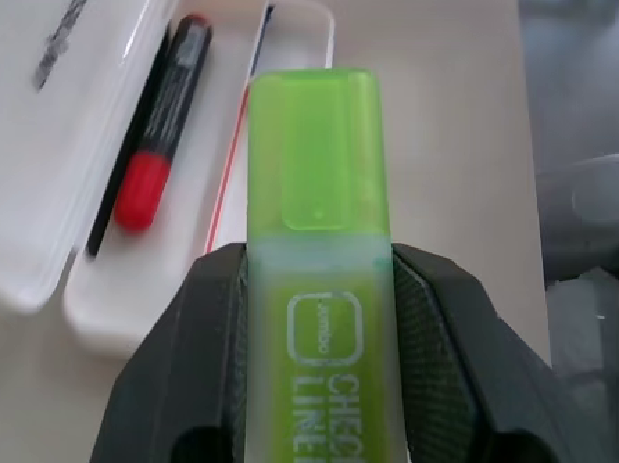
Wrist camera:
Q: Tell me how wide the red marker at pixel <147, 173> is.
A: 1.5 cm, roughly.
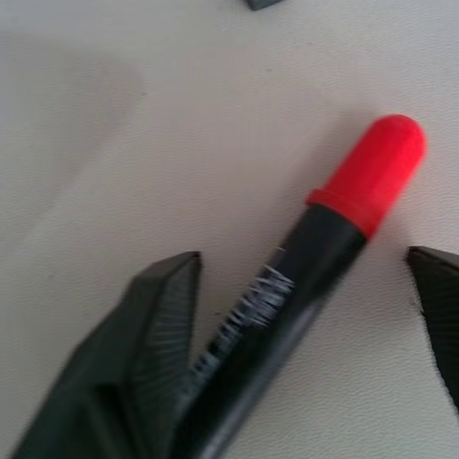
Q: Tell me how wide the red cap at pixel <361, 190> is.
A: 1.6 cm, roughly.
